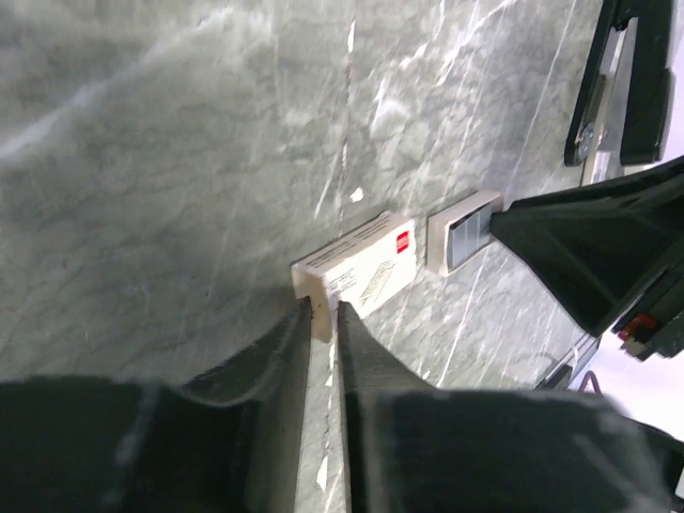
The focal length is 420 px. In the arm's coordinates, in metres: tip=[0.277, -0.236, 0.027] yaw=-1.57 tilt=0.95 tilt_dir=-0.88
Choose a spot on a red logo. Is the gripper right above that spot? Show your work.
Red logo: at (402, 239)
Where the gripper would land: (324, 308)
Offset right in the image ≈ 0.042 m
Offset up in the image ≈ 0.017 m
Image right, in the arm's axes = (cos(yaw), sin(yaw)) = (cos(-1.57), sin(-1.57)) = (0.001, -1.000)
Image up, in the arm's axes = (-sin(yaw), cos(yaw)) = (1.000, 0.001)
Move = offset right × image right + offset up × image up = 0.042 × (0.001, -1.000) + 0.017 × (1.000, 0.001) = (0.017, -0.042) m
New position = tip + move = (0.277, -0.236) + (0.017, -0.042) = (0.294, -0.278) m
Length of the move = √(0.017² + (-0.042)²) = 0.045 m
Lined up (within 0.02 m)? 0.045 ≥ 0.02, so no
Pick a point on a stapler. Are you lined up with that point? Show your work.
Stapler: at (621, 118)
Where the gripper would land: (324, 308)
Offset right in the image ≈ 0.282 m
Offset up in the image ≈ 0.064 m
Image right, in the arm's axes = (cos(yaw), sin(yaw)) = (cos(-1.57), sin(-1.57)) = (0.001, -1.000)
Image up, in the arm's axes = (-sin(yaw), cos(yaw)) = (1.000, 0.001)
Move = offset right × image right + offset up × image up = 0.282 × (0.001, -1.000) + 0.064 × (1.000, 0.001) = (0.064, -0.282) m
New position = tip + move = (0.277, -0.236) + (0.064, -0.282) = (0.341, -0.518) m
Length of the move = √(0.064² + (-0.282)²) = 0.289 m
Lined up (within 0.02 m)? 0.289 ≥ 0.02, so no
